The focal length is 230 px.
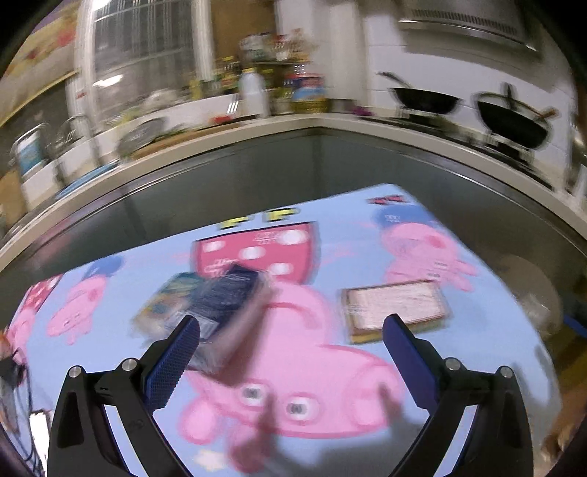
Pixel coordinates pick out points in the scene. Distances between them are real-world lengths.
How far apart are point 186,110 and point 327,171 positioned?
0.78m

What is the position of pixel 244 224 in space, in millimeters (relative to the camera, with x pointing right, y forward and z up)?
(-83, 408, 51)

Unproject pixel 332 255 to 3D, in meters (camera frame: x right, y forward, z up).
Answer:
(0.063, 0.328, -0.004)

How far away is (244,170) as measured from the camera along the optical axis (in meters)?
0.75

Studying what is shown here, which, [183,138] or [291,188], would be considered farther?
[291,188]

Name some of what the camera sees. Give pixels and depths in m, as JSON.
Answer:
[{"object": "counter", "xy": [257, 128], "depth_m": 0.693}, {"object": "cartoon tablecloth", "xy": [330, 440], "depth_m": 0.147}]

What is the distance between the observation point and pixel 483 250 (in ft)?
1.67

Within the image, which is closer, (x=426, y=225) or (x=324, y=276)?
(x=324, y=276)

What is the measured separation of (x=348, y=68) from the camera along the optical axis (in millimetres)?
936

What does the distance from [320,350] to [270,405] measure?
3.08 inches

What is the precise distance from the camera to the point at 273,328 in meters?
0.24

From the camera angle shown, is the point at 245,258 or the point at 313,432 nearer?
the point at 313,432

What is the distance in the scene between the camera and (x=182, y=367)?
87 millimetres

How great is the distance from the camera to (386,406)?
165mm

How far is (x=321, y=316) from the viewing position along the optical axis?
252 millimetres

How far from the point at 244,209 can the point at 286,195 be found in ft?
0.66

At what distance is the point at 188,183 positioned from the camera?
2.081ft

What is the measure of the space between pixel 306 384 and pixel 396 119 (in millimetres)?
958
